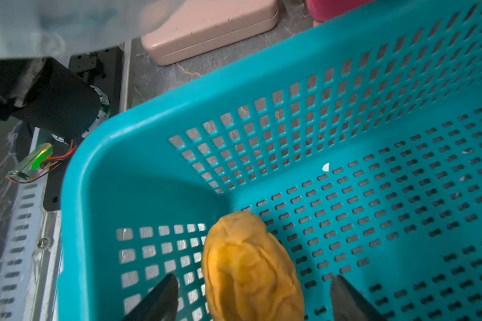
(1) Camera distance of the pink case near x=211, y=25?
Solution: about 22.0 centimetres
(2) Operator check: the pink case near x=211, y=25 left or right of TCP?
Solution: left
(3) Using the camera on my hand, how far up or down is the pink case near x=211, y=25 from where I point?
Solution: up: 12.6 centimetres
